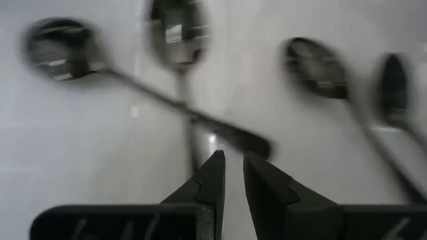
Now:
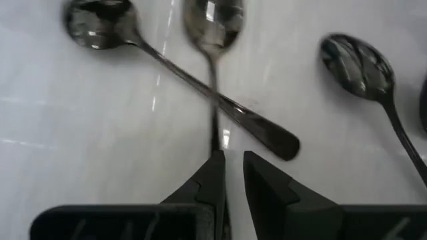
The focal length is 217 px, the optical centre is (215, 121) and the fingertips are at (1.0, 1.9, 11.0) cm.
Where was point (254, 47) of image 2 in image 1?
[219, 56]
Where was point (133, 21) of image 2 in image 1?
[95, 47]
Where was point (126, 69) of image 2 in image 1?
[96, 91]
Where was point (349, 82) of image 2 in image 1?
[312, 83]
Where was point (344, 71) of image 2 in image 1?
[306, 73]
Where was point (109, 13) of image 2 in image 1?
[70, 41]
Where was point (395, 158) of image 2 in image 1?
[362, 151]
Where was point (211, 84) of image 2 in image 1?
[184, 99]
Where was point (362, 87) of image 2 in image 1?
[324, 87]
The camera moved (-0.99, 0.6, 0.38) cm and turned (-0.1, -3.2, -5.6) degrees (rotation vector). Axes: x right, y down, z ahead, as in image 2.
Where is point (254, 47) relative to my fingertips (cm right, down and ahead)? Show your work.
In image 1: (219, 56)
Lens distortion: small
Corrected for the turn = (219, 56) rotated by (0.1, 3.2, 5.6) degrees = (238, 57)
Shift in x = 238 - 254 = -16 px
Pixels from centre = 238 - 215 = 23 px
Depth = (focal length · move right - pixels from centre · move ahead) / shift = (217 · (-0.99) - 23 · 0.38) / (-16) = (-214.83 - 8.74) / (-16) = -223.57 / (-16) = 14.0 cm
Right of the camera = (x - centre x) · depth / focal length = (254 - 215) · 14.0 / 217 = 2.5 cm
Down from the camera = (y - centre y) · depth / focal length = (47 - 121) · 14.0 / 217 = -4.8 cm
Offset = (right, down, depth) - fingertips = (2.5, -4.8, 14.0) - (1.0, 1.9, 11.0) = (1.5, -6.7, 3.0) cm
Would closing now pinch that exact spot? no
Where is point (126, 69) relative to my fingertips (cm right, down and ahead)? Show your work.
In image 1: (96, 91)
Lens distortion: small
Corrected for the turn = (96, 91) rotated by (0.1, 3.2, 5.6) degrees = (115, 81)
Shift in y = 81 - 69 = 12 px
Pixels from centre = 81 - 121 = -40 px
Depth = (focal length · move down - pixels from centre · move ahead) / shift = (217 · 0.6 - (-40) · 0.38) / 12 = (130.2 - (-15.2)) / 12 = 145.4 / 12 = 12.1 cm
Right of the camera = (x - centre x) · depth / focal length = (126 - 215) · 12.1 / 217 = -5.0 cm
Down from the camera = (y - centre y) · depth / focal length = (69 - 121) · 12.1 / 217 = -2.9 cm
Offset = (right, down, depth) - fingertips = (-5.0, -2.9, 12.1) - (1.0, 1.9, 11.0) = (-6.0, -4.8, 1.1) cm
Would closing now pinch that exact spot? no
